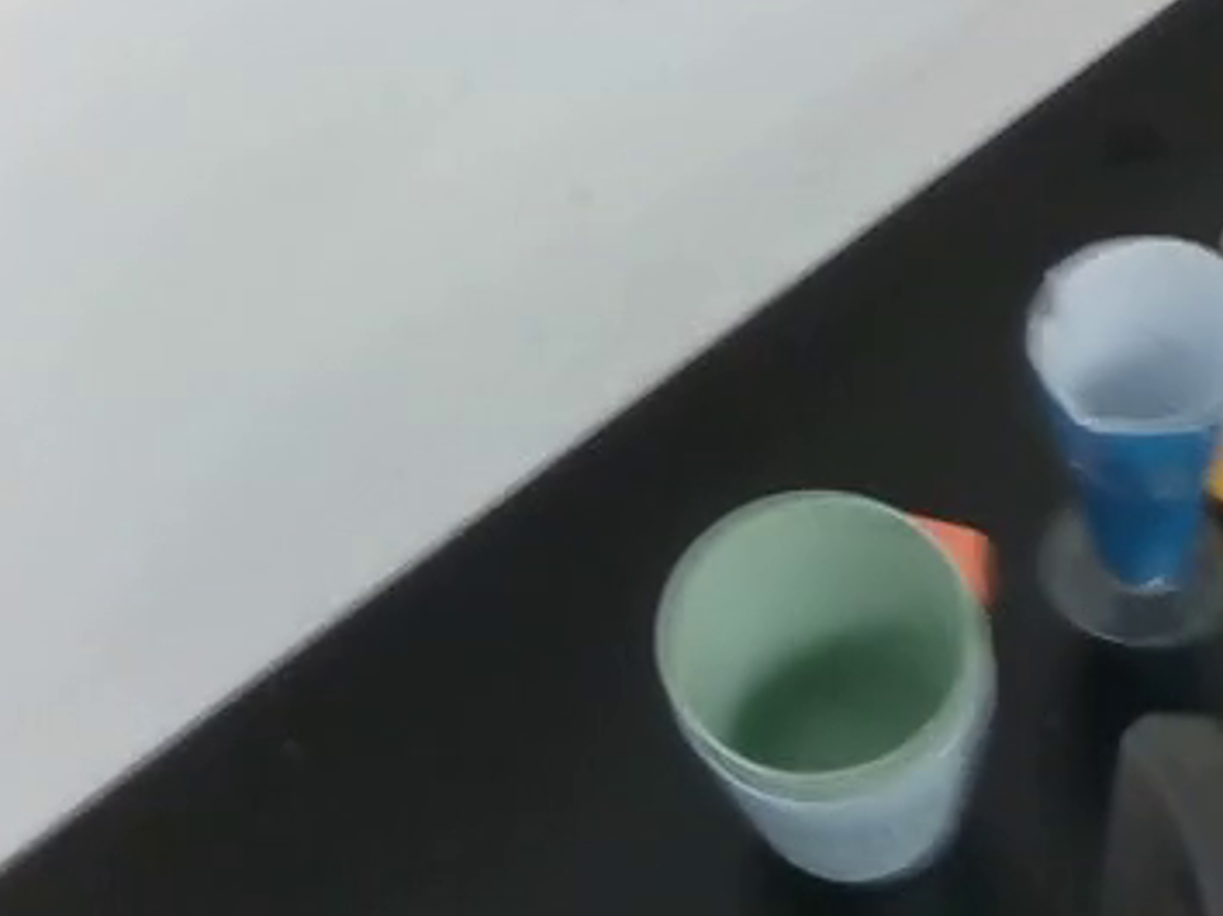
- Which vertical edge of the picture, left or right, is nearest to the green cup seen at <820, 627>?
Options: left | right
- right
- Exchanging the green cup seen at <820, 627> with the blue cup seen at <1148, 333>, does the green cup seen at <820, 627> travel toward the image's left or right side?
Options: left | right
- right
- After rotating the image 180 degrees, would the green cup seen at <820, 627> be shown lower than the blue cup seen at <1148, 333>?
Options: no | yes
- no
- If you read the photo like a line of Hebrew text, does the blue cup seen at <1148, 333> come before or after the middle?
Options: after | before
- before
